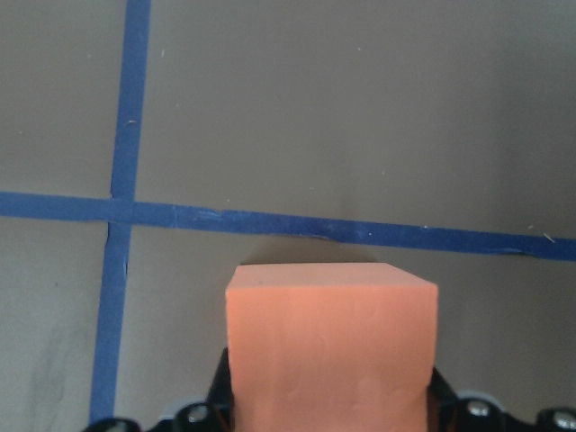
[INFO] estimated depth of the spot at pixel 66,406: 17 centimetres
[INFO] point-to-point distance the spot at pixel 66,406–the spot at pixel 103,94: 13 centimetres
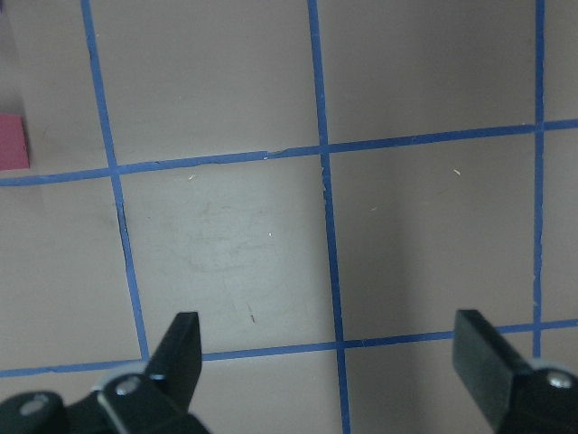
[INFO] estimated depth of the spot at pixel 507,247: 50 centimetres
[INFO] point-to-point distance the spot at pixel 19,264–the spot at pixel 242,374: 30 centimetres
